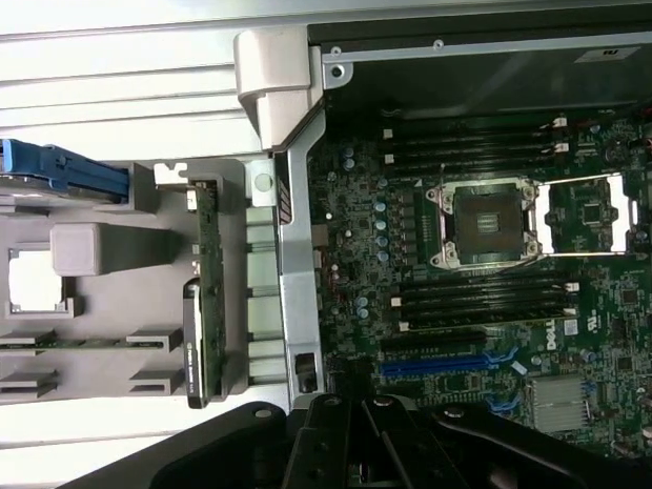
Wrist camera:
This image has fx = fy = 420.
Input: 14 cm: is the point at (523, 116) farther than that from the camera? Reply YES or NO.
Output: YES
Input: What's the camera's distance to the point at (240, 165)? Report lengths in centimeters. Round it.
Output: 36
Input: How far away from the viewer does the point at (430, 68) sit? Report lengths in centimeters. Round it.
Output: 22
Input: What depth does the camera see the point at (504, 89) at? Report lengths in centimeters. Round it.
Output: 29
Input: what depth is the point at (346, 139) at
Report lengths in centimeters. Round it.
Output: 35
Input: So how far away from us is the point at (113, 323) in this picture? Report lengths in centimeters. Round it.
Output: 36
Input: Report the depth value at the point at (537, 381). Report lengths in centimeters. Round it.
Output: 35
